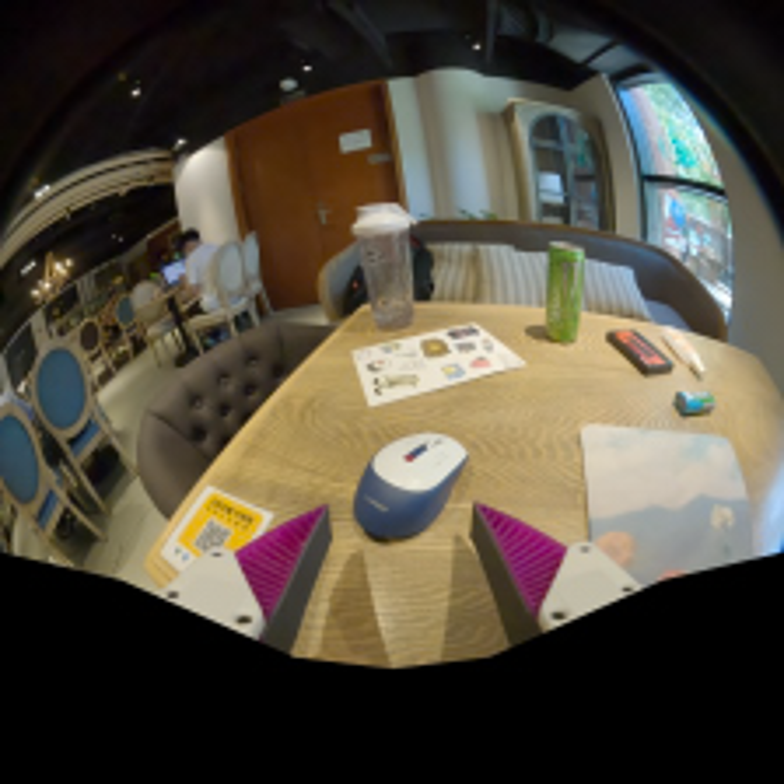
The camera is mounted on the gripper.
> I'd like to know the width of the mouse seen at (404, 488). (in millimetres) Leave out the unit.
66
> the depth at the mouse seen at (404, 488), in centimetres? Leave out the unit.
21.9
